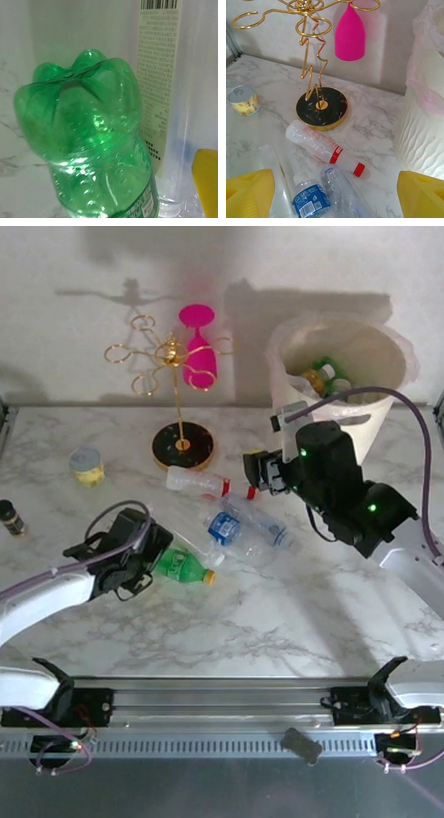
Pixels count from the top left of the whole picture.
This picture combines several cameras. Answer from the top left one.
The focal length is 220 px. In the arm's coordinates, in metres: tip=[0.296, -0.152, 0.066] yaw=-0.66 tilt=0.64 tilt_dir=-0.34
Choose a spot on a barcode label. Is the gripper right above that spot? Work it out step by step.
Barcode label: at (158, 67)
Going straight down, the gripper lands at: (90, 156)
Gap right in the image ≈ 0.065 m
Gap up in the image ≈ 0.027 m
Image right, in the arm's axes = (cos(yaw), sin(yaw)) = (cos(-0.66), sin(-0.66)) = (0.790, -0.613)
Image up, in the arm's axes = (-sin(yaw), cos(yaw)) = (0.613, 0.790)
Move = gap right × image right + gap up × image up = 0.065 × (0.790, -0.613) + 0.027 × (0.613, 0.790) = (0.068, -0.019) m
New position = tip + move = (0.296, -0.152) + (0.068, -0.019) = (0.364, -0.171) m
Distance to move = √(0.068² + (-0.019)²) = 0.071 m
Lined up (within 0.02 m)? 0.071 ≥ 0.02, so no
